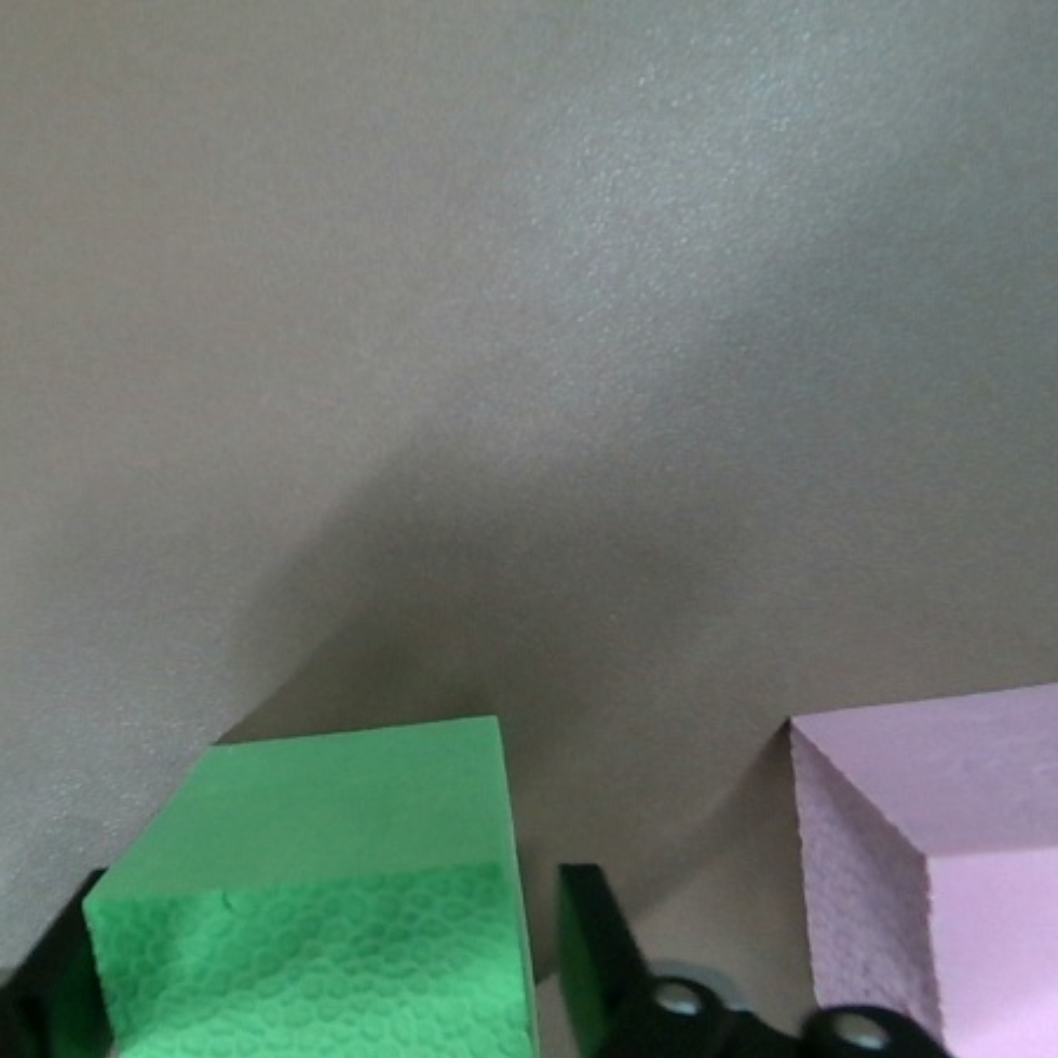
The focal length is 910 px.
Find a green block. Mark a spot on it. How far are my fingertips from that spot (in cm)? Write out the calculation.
Where the fingertips would meet: at (347, 897), depth: about 16.4 cm
Green block: at (310, 932), depth: about 12.1 cm
Ahead = object depth - fingertip depth = 12.1 - 16.4 = -4.3 cm
Right of the fingertips: about -0.2 cm
Down from the fingertips: about -1.1 cm
Straight-line distance = sqrt(ahead^2 + right^2 + down^2) = sqrt((-4.3)^2 + (-0.2)^2 + (-1.1)^2) = 4.4 cm
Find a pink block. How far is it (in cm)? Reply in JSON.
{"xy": [977, 826], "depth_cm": 12.6}
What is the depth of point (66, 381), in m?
0.179
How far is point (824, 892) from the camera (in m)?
0.166
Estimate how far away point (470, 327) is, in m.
0.170
